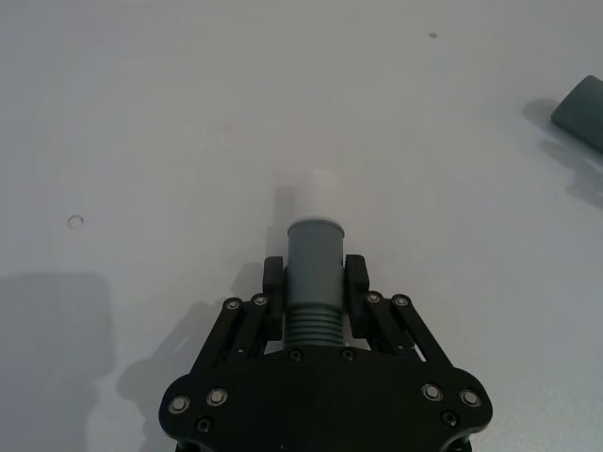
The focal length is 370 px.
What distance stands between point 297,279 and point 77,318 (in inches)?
3.90

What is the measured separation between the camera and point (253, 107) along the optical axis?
22.1 centimetres

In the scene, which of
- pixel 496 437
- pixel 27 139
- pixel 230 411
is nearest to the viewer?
pixel 230 411

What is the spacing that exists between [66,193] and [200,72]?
4.25 inches

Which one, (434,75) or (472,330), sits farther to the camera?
(434,75)

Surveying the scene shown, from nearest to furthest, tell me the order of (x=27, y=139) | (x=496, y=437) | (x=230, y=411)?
(x=230, y=411), (x=496, y=437), (x=27, y=139)

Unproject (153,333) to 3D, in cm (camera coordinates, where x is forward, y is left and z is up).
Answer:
(16.3, 6.5, -4.7)

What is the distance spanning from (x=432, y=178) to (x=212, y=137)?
12.3cm

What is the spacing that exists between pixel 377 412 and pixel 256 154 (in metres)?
0.15

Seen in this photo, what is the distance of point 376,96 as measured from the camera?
219mm

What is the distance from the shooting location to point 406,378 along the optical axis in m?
0.10

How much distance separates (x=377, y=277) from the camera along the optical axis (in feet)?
0.56

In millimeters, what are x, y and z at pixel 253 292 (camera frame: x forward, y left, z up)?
(175, 22, -31)

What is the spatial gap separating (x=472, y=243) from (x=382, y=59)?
5.11 inches

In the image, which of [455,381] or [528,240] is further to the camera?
[528,240]

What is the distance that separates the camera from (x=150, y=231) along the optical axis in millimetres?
182

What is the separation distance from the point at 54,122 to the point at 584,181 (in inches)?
11.79

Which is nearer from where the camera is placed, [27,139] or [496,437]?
[496,437]

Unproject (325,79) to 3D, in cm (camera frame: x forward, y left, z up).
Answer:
(22.7, -1.5, 9.0)

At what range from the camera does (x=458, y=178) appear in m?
0.20

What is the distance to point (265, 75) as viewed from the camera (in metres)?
0.23

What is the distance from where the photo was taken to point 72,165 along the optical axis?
0.652ft

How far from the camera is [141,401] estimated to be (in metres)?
0.15
